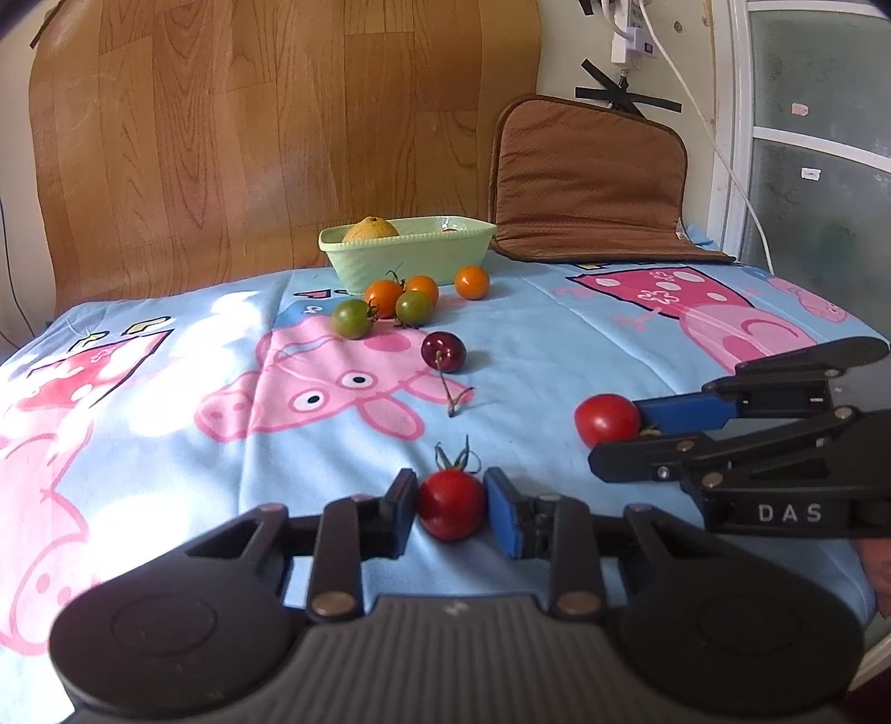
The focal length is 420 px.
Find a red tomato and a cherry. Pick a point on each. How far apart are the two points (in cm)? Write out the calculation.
Red tomato: at (453, 504), depth ≈ 13.8 cm
Cherry: at (443, 351), depth ≈ 24.0 cm
Difference in the image plane ≈ 6.0 cm
Depth difference = 24.0 - 13.8 = 10.2 cm
Total distance = sqrt(difference in the image plane^2 + depth difference^2) = sqrt(6.0^2 + 10.2^2) = 11.8 cm
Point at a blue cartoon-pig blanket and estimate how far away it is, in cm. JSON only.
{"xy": [557, 346], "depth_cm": 27.5}
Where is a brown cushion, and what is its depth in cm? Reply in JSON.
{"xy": [591, 184], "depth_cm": 56.9}
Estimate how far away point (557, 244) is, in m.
0.53
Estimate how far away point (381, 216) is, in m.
0.54
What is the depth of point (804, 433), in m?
0.10
